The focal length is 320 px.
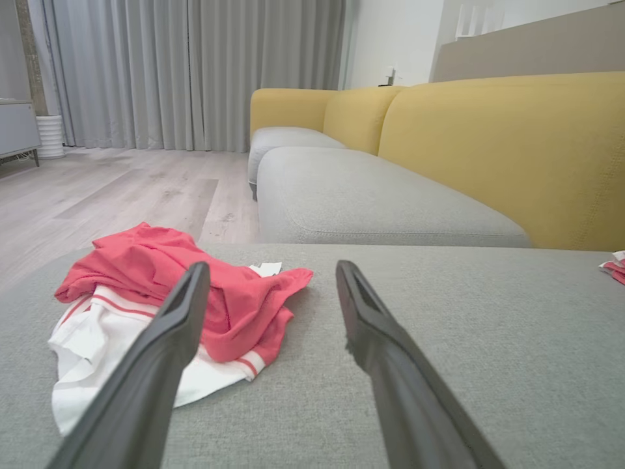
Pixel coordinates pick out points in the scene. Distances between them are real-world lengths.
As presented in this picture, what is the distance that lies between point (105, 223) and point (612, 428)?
65.57 inches

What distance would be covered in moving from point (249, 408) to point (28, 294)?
29.6cm

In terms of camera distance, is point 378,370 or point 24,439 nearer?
point 378,370

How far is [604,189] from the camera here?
2.232 feet

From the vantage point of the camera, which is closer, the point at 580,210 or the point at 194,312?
the point at 194,312

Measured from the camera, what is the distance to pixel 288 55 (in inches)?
133.81

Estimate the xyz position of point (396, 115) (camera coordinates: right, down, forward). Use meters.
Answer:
(0.383, -0.547, 1.538)

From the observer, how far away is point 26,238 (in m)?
1.17

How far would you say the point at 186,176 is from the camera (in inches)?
92.83

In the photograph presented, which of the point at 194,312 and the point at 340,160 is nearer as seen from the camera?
the point at 194,312

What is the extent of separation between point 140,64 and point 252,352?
12.632 ft

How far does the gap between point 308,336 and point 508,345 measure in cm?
17.0

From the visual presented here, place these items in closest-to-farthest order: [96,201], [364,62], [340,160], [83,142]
1. [340,160]
2. [96,201]
3. [364,62]
4. [83,142]

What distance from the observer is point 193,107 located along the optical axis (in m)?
3.38

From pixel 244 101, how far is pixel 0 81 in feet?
7.10

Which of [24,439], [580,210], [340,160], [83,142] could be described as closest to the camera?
[24,439]

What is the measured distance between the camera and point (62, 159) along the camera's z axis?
2.58 metres

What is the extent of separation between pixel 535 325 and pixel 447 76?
1728 millimetres

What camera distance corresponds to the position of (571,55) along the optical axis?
1077 mm

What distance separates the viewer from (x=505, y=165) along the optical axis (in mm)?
894

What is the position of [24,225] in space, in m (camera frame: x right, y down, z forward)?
(-1.321, -0.048, 1.285)

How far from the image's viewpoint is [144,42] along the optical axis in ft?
10.05

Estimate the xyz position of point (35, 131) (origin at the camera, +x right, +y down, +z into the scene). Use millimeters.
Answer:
(-2156, -819, 2215)
